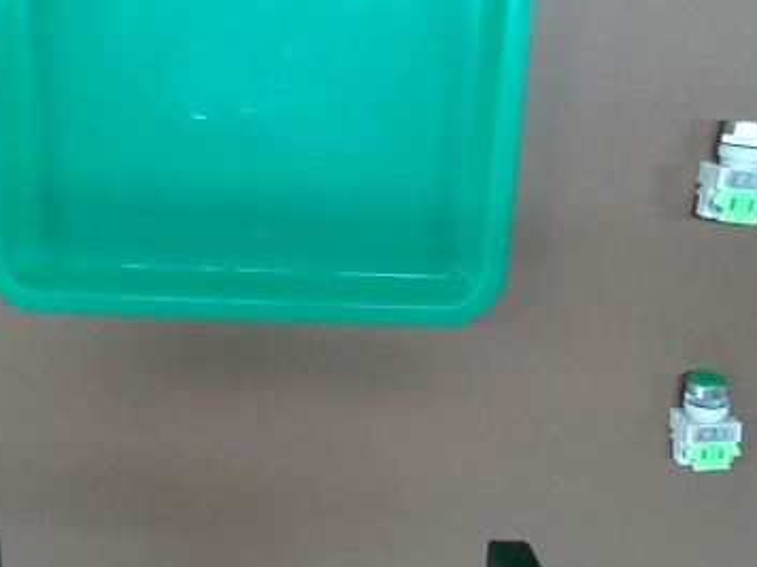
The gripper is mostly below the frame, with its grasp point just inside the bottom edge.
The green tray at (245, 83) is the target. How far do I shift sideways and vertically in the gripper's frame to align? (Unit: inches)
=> 0.9 in to the left; 5.3 in up
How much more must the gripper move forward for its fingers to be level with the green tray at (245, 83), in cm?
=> approximately 36.9 cm
